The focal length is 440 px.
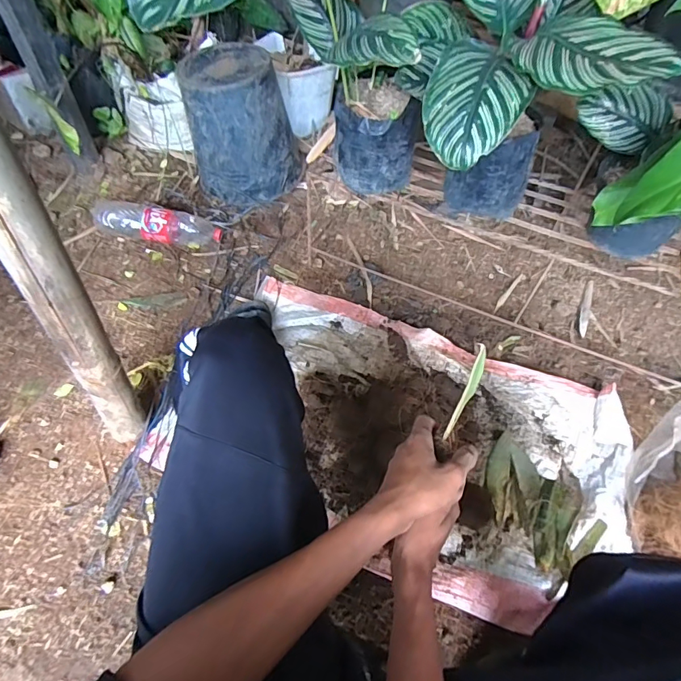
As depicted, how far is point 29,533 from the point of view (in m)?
0.73

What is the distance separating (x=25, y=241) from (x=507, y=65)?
24.44 inches

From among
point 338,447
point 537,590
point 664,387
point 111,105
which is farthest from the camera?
point 111,105

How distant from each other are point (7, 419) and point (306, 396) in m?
0.57

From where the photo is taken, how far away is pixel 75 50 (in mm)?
1529

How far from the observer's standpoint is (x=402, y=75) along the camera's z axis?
692 mm

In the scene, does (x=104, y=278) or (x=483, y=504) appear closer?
(x=483, y=504)

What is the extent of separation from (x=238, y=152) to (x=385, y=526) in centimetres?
110.2

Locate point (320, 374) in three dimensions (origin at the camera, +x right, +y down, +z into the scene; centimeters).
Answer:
(-4.2, 7.2, 94.4)

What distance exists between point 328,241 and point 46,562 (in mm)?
925

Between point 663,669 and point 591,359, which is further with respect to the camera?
point 591,359

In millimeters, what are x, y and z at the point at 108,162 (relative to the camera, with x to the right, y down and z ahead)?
(-732, -560, 1402)

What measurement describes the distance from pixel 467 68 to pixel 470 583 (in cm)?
76.6

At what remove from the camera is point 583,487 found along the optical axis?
0.81 m

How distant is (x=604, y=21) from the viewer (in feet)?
1.78

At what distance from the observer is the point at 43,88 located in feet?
3.88

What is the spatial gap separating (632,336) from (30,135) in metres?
1.91

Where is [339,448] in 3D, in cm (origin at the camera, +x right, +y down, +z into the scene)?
(-0.3, 20.8, 85.4)

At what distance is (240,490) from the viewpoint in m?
0.38

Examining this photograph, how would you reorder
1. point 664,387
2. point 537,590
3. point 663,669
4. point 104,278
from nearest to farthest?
point 663,669
point 537,590
point 664,387
point 104,278

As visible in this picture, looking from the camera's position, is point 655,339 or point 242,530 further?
point 655,339

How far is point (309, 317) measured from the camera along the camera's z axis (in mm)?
1042

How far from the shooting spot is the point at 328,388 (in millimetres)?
907
